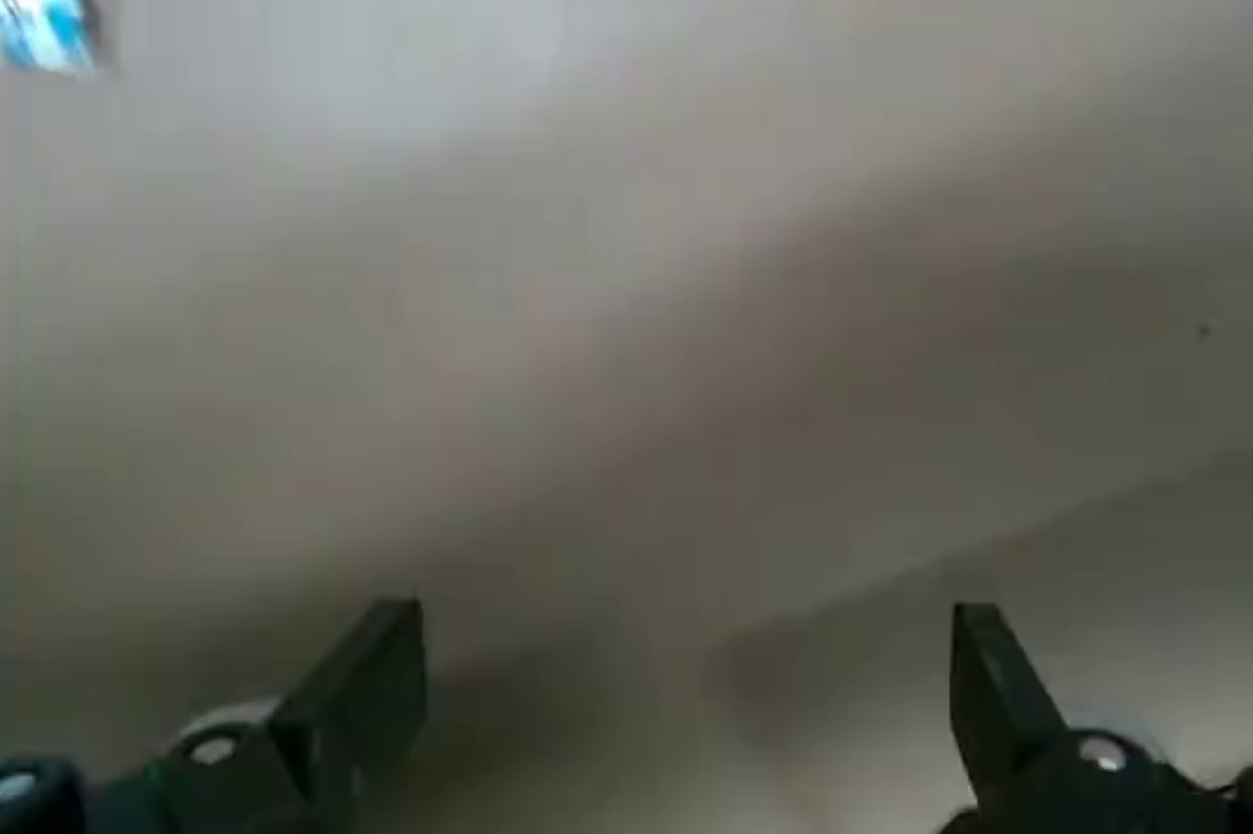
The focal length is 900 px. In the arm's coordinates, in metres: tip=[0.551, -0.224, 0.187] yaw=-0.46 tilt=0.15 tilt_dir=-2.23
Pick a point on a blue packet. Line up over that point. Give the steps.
Blue packet: at (38, 1)
Where the gripper would land: (741, 325)
Offset right in the image ≈ -0.250 m
Offset up in the image ≈ 0.118 m
Image right, in the arm's axes = (cos(yaw), sin(yaw)) = (cos(-0.46), sin(-0.46)) = (0.896, -0.444)
Image up, in the arm's axes = (-sin(yaw), cos(yaw)) = (0.444, 0.896)
Move = offset right × image right + offset up × image up = -0.250 × (0.896, -0.444) + 0.118 × (0.444, 0.896) = (-0.172, 0.217) m
Target = tip + move = (0.551, -0.224) + (-0.172, 0.217) = (0.379, -0.007) m
Length of the move = √((-0.172)² + 0.217²) = 0.277 m
Already lined up (within 0.02 m)? 0.277 ≥ 0.02, so no
